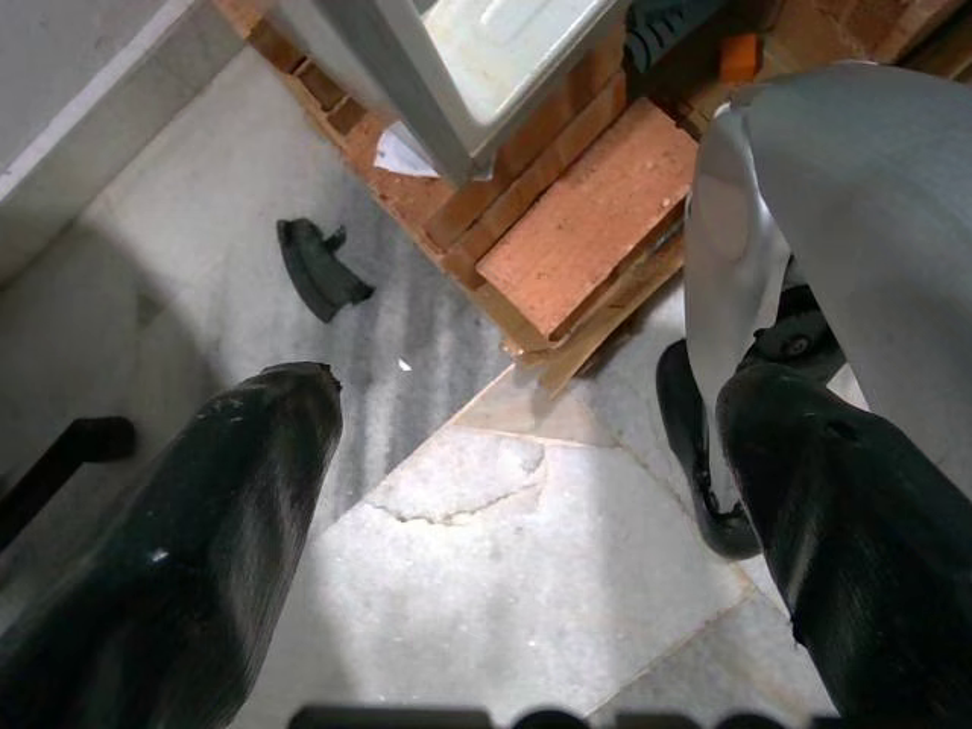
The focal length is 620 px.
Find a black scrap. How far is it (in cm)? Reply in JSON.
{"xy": [318, 265], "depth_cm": 67.3}
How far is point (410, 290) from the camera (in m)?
0.654
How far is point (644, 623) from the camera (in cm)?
56.4
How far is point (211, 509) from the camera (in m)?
0.061
